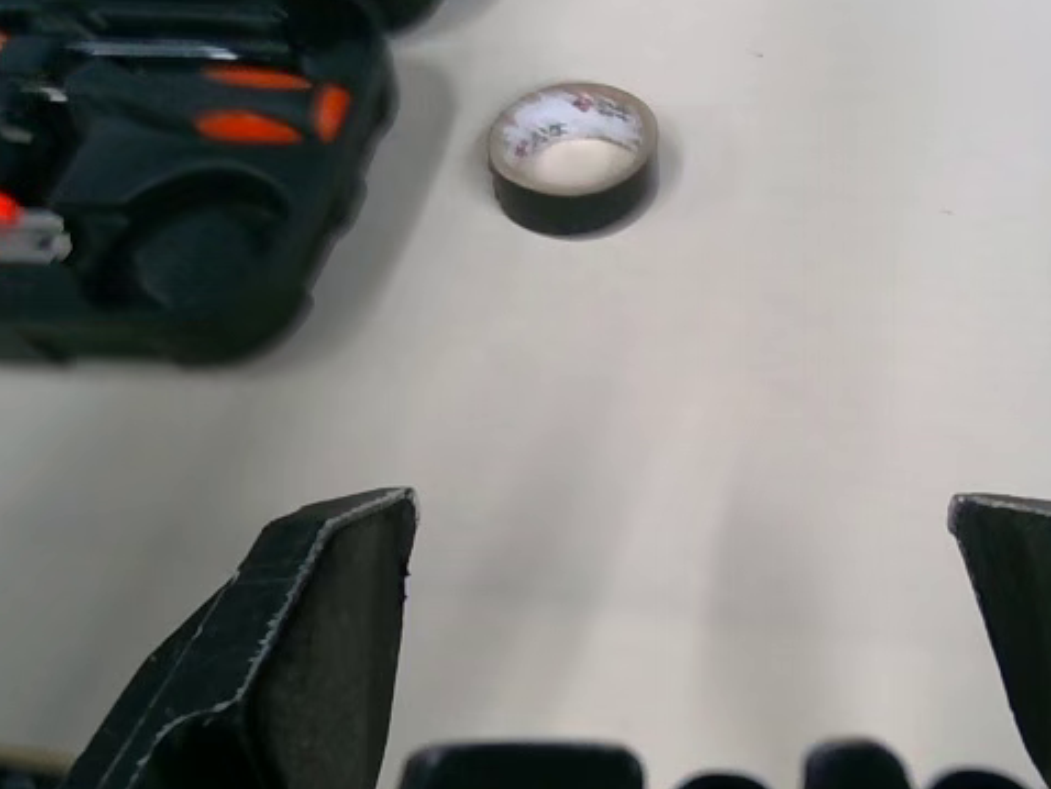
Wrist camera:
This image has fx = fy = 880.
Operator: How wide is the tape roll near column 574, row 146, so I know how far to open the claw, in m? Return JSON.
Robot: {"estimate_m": 0.047}
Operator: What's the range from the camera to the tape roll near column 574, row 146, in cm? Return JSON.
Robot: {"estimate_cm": 26.0}
